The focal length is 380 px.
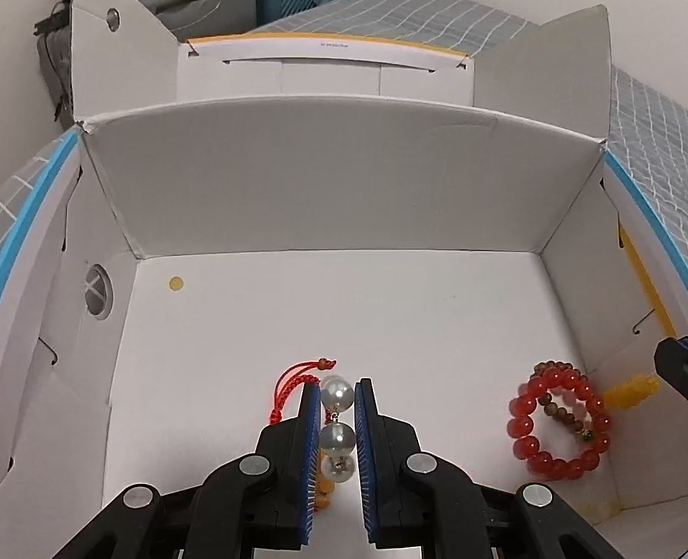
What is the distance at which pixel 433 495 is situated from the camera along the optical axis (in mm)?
63

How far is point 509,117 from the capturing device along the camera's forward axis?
0.630ft

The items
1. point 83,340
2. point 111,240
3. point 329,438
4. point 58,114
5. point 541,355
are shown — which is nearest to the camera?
point 329,438

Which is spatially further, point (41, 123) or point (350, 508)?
point (41, 123)

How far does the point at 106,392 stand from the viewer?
0.18 metres

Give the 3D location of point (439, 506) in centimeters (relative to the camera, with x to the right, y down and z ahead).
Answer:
(1.8, 4.2, 6.0)

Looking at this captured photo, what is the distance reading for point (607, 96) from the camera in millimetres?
193

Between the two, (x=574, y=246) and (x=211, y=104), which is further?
(x=574, y=246)

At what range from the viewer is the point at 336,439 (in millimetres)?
107

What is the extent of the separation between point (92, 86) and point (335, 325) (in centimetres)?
21.9

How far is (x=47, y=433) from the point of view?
0.12 metres

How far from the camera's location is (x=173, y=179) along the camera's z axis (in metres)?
0.20

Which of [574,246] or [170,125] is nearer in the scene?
[170,125]

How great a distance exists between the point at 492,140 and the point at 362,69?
241 mm

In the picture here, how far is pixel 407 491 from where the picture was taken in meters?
0.07

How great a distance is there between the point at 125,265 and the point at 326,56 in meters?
0.30

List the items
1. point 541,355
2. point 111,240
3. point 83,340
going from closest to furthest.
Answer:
1. point 83,340
2. point 111,240
3. point 541,355

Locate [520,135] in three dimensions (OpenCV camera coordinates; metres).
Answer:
(0.108, -0.090, 0.200)

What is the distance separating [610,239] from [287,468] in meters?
0.24

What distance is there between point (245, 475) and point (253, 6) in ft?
3.05

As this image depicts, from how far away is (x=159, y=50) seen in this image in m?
0.28

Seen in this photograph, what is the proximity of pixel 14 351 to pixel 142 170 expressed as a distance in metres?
0.13

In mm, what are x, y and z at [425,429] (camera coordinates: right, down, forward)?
(48, 86, 200)
